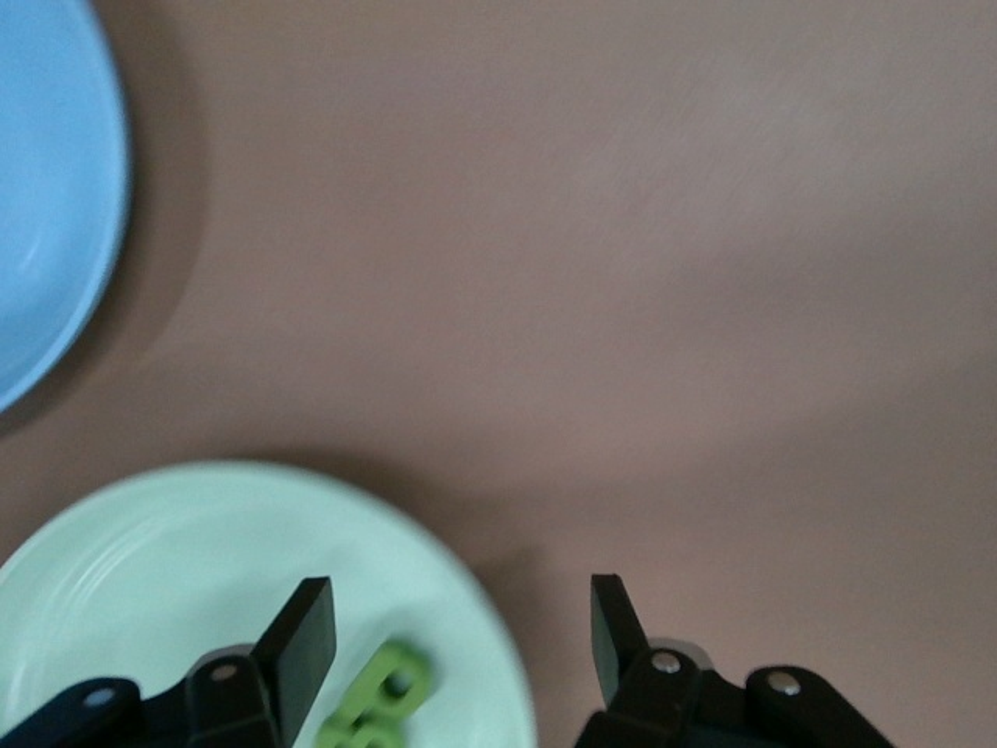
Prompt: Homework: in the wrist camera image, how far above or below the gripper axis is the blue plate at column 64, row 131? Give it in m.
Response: The gripper's vertical error to the blue plate at column 64, row 131, expressed in its own frame, is 0.138 metres up.

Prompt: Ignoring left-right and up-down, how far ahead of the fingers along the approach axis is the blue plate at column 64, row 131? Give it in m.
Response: Measured along the approach axis, the fingertips are short of the blue plate at column 64, row 131 by 0.060 metres.

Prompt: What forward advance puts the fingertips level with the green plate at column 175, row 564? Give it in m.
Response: Ignoring sideways offset, the green plate at column 175, row 564 is ahead of the fingertips along the approach axis by 0.054 metres.

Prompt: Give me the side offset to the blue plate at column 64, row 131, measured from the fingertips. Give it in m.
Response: Lining my fingers up with the blue plate at column 64, row 131 takes a sideways move of 0.140 metres left.

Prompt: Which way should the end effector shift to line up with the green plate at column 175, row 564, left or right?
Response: The side of the gripper that the green plate at column 175, row 564 is on is the left.

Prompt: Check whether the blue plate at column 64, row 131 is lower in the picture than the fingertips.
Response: No.

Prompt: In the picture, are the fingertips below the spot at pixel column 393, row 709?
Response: No.

